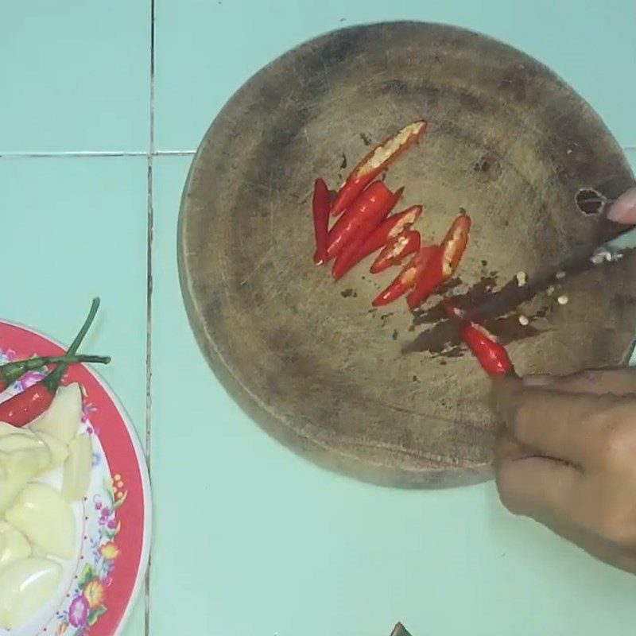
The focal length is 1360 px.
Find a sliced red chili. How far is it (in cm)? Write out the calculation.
Location: (376, 164)
Opposite edges: (331, 207), (423, 120)
Size in pixels = √((423 − 331)² + (207 − 120)²) = 127 px
Physical size ≈ 6.7 cm
Distance = focal length × physical size ÷ size in pixels = 1360 × 6.7 ÷ 127 = 71.7 cm
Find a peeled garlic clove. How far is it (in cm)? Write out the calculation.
Location: (44, 519)
Opposite edges: (21, 491), (73, 554)
Size in pixels = √((73 − 21)² + (554 − 491)²) = 82 px
Physical size ≈ 3.9 cm
Distance = focal length × physical size ÷ size in pixels = 1360 × 3.9 ÷ 82 = 64.7 cm
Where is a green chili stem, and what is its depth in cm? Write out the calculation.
Location: (71, 350)
Opposite edges: (48, 389), (98, 299)
Size in pixels = √((98 − 48)² + (389 − 299)²) = 103 px
Physical size ≈ 5.2 cm
Distance = focal length × physical size ÷ size in pixels = 1360 × 5.2 ÷ 103 = 68.7 cm
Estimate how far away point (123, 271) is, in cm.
74.1
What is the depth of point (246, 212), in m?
0.704
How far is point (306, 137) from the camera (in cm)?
72.3
